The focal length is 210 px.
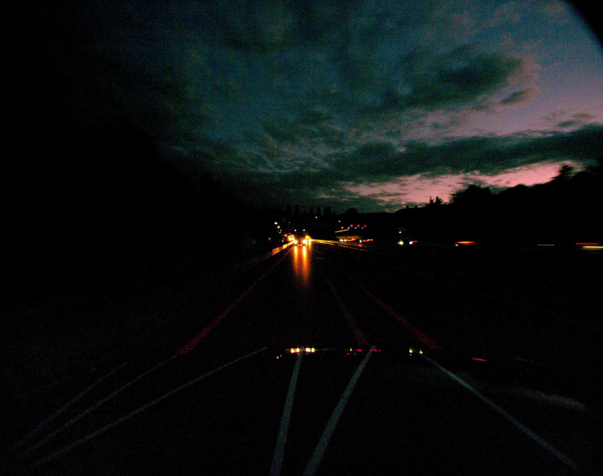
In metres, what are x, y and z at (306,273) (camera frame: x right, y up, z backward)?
(0.20, -1.55, -9.80)

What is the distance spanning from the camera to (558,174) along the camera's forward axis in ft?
124

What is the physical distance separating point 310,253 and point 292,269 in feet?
35.0

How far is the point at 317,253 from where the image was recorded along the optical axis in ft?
68.1

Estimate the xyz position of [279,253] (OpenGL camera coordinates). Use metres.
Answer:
(-2.48, -1.44, -22.96)

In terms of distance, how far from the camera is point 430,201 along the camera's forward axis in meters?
71.3

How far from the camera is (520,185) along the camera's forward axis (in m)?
47.7

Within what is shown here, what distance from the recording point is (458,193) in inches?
2673

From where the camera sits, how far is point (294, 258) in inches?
686

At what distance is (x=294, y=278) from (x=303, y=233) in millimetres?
37904

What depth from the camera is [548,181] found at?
128 feet

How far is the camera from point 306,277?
8.85m

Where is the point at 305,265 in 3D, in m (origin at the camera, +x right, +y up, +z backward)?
(0.18, -1.50, -12.65)

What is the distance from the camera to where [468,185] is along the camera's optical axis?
193 feet

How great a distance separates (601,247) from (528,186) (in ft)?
123
